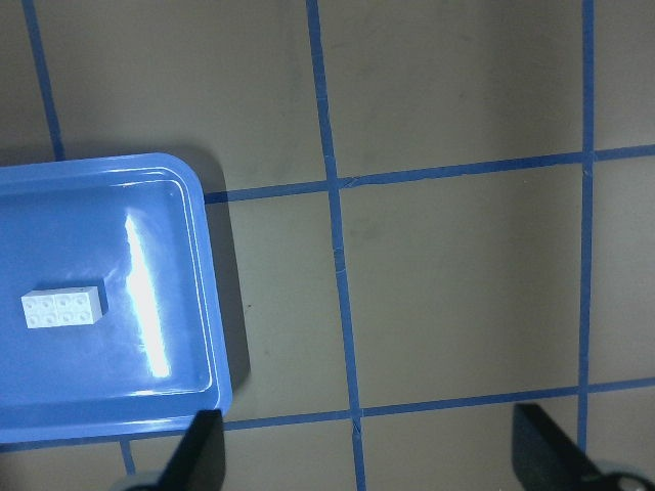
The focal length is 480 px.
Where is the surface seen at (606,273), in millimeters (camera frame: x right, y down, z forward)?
(273, 28, 469)

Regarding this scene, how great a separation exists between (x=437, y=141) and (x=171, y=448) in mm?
418

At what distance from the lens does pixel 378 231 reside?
0.46 meters

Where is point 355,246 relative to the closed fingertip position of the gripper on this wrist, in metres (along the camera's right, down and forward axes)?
(0.013, -0.057, 0.299)

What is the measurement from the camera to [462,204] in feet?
1.48

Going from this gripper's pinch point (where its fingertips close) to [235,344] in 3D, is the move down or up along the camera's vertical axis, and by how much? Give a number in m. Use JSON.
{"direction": "down", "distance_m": 0.042}

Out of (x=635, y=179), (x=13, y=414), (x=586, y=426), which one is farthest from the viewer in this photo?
(x=586, y=426)

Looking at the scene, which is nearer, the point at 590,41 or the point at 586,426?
the point at 590,41

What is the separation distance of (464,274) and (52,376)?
1.407ft

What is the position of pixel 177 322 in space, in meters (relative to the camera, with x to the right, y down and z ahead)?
(-0.151, 0.077, 0.473)

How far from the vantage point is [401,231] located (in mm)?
456

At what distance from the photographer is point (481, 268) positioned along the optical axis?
0.47m

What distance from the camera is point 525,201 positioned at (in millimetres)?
451

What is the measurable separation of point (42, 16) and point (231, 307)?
30.7cm

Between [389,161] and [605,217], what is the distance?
8.50 inches

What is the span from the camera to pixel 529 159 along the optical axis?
442 mm

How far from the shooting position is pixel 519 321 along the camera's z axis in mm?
480

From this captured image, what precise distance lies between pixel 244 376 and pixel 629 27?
48.7 cm

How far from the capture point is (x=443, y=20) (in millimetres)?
413

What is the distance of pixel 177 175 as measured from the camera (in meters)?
0.41

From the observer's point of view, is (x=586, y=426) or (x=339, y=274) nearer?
(x=339, y=274)

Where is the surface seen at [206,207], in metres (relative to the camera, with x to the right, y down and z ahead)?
(-0.116, -0.036, 0.448)

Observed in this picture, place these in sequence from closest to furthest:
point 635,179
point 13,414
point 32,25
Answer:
point 32,25
point 635,179
point 13,414

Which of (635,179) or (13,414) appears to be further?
(13,414)

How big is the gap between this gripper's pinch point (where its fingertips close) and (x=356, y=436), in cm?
37.7

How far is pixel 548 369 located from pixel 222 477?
1.435 ft

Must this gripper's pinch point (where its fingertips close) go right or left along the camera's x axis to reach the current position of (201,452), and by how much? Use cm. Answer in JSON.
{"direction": "left", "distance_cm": 4.5}
